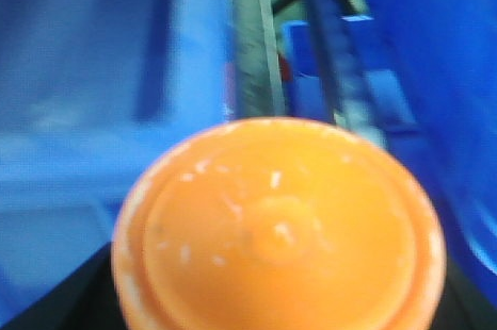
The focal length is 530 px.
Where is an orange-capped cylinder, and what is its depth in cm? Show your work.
Pixel: (277, 234)
Opposite edges: (112, 260), (445, 260)
Size in the image = 445 - 112 = 333 px
True size ≈ 4.9 cm
Distance = focal length * true size / size in the image = 530 * 4.9 / 333 = 7.8 cm
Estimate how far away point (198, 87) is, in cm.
17.4
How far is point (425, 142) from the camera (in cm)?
39.6
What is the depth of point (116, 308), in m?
0.088
